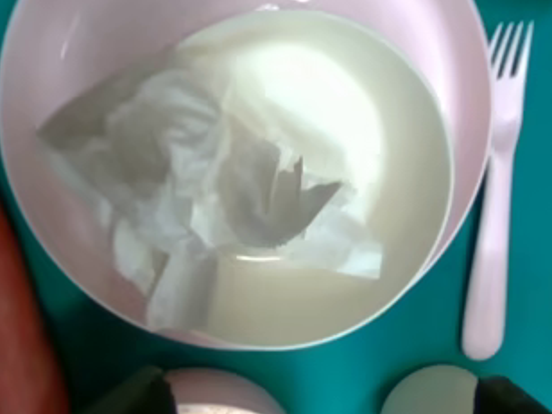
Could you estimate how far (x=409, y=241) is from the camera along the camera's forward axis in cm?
22.1

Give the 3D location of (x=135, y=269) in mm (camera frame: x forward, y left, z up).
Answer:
(189, 44, -20)

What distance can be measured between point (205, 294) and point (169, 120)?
5.0cm

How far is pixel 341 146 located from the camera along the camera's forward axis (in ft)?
0.783

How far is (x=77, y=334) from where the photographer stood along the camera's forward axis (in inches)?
10.14

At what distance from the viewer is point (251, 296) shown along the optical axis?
236 millimetres

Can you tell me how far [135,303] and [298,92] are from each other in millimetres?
105

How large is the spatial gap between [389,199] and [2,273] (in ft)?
0.495

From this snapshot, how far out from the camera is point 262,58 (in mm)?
221

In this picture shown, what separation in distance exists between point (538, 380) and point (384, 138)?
16.5cm

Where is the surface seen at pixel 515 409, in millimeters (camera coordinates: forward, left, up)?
(80, -34, -29)

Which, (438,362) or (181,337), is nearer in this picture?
(181,337)

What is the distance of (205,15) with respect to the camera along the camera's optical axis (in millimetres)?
221

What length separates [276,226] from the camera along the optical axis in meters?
0.170

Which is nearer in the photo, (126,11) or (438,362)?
(126,11)

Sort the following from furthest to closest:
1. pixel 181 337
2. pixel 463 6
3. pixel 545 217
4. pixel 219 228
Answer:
pixel 545 217 > pixel 181 337 > pixel 463 6 > pixel 219 228

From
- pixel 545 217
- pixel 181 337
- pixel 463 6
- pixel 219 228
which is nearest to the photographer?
pixel 219 228

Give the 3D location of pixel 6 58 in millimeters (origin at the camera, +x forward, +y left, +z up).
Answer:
(202, 90, 50)

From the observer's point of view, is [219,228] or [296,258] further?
[296,258]

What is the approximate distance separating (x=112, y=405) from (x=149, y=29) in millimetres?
169

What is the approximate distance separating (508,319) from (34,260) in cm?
21.9

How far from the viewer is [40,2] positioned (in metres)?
0.201

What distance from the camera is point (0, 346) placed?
9.04 inches
